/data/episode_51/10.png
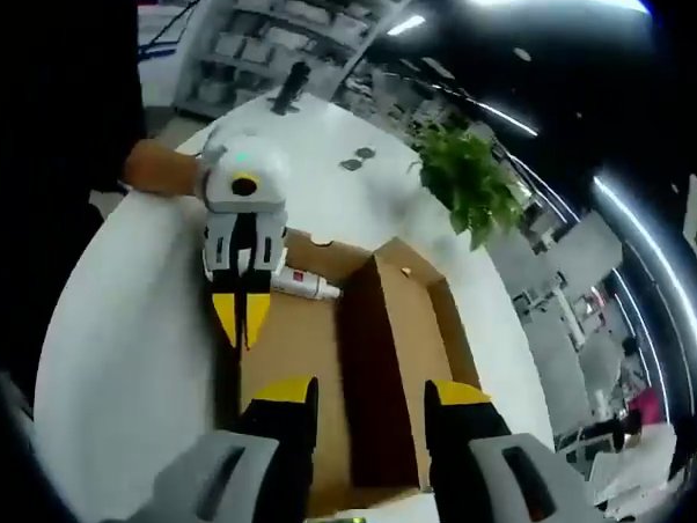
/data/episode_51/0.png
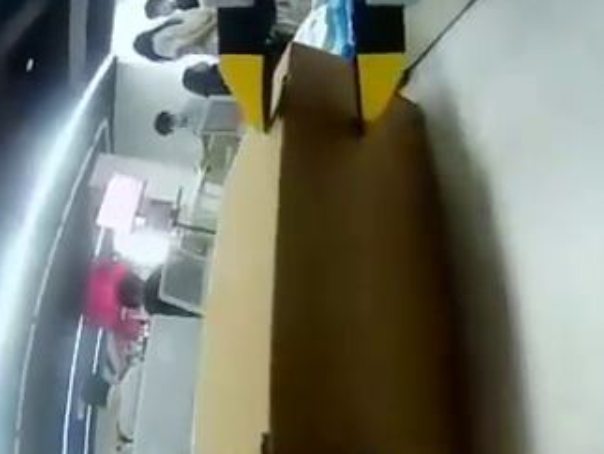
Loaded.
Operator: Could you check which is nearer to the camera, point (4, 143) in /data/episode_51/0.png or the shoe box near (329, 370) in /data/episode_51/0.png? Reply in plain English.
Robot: The shoe box near (329, 370) in /data/episode_51/0.png.
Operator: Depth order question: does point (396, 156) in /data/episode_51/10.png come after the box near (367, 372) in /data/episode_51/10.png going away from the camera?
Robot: yes
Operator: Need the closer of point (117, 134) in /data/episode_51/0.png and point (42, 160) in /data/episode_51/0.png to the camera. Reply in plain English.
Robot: Point (42, 160) in /data/episode_51/0.png is the nearer one.
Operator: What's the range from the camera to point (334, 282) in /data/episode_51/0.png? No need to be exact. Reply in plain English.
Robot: Around 6 inches.
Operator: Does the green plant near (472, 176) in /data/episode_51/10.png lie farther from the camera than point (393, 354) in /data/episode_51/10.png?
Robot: yes
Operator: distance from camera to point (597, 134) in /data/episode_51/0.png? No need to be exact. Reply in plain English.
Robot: 5 inches or so.
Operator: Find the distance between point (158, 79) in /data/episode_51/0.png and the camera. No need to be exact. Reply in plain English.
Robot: Roughly 199 inches.
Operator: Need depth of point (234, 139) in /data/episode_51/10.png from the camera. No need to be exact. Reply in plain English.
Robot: About 7 inches from the camera.
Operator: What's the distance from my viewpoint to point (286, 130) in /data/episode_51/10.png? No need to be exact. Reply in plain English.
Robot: About 28 inches from the camera.
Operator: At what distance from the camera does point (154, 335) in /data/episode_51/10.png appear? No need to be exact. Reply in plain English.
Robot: About 8 inches.
